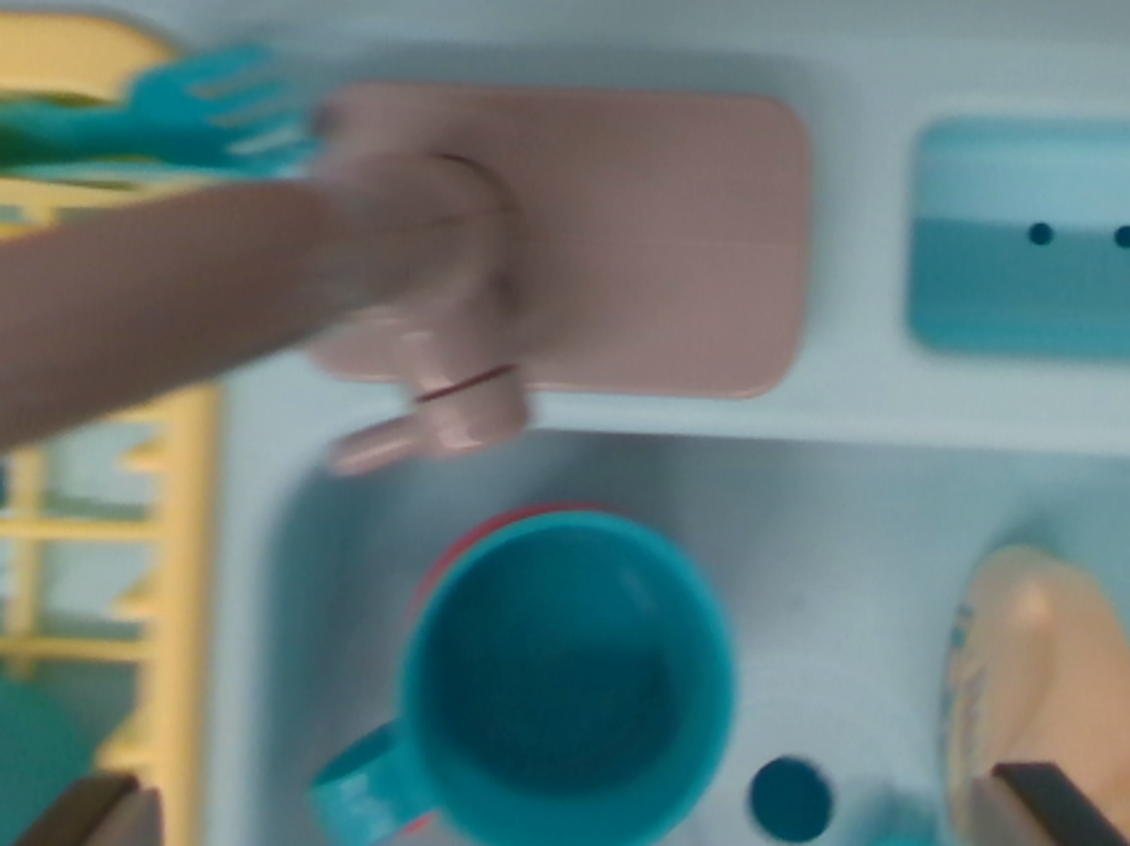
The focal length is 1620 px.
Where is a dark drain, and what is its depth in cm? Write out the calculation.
Pixel: (791, 796)
Endpoints: (759, 822), (823, 779)
Apparent size = sqrt((823 - 759)**2 + (822 - 779)**2) = 77 px
True size ~ 1.6 cm
Depth = focal length * true size / apparent size = 1620 * 1.6 / 77 = 33.7 cm
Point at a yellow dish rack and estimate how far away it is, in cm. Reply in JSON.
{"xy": [192, 501], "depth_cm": 27.6}
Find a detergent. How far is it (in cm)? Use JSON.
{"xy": [1056, 677], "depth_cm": 27.1}
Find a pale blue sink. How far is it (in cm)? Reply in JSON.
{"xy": [884, 530], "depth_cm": 33.9}
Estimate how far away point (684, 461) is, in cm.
33.9
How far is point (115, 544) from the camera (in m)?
0.34
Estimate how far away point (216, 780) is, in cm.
28.2
